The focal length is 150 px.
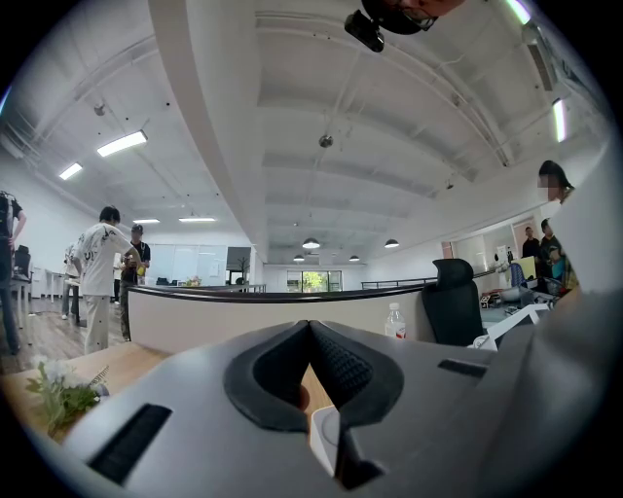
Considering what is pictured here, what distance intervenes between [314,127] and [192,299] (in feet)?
9.600

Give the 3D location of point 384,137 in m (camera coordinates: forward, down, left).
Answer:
(2.184, -2.157, -1.474)

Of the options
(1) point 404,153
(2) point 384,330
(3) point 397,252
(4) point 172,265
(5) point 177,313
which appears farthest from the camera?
(3) point 397,252

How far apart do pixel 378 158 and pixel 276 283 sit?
527.9cm

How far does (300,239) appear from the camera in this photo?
613.0cm

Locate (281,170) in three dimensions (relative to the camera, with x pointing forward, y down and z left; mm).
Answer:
(3106, -1854, 583)

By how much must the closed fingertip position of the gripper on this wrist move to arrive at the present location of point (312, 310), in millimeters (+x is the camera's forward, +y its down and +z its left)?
(435, 179, -14)

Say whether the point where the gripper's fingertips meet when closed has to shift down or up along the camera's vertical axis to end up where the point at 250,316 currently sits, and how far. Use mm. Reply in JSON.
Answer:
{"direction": "down", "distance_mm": 191}

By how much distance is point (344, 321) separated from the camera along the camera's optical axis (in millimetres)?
555

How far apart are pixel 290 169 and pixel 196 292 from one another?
3280 mm

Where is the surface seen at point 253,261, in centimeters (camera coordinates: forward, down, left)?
(453.5, 32.5, 171.4)

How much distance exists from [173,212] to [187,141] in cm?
343.3

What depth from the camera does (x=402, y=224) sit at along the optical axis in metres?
5.022

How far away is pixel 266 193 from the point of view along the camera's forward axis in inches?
149.73

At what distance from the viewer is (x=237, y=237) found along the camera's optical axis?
460.8cm

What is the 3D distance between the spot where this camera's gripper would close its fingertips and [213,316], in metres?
0.545

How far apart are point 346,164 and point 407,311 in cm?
331.3

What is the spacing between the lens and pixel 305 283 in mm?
5795

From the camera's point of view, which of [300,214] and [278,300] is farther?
[300,214]

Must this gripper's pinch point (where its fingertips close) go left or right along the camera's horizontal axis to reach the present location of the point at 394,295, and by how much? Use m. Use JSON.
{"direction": "right", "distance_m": 0.404}

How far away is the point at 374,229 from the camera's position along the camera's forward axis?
5670 millimetres

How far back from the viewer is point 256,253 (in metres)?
4.872

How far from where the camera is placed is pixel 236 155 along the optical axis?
4.562ft

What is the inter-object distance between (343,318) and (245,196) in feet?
7.249

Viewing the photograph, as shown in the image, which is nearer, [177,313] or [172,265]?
[177,313]

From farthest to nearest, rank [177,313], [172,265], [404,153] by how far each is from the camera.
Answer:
[172,265], [404,153], [177,313]

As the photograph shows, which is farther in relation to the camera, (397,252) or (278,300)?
(397,252)
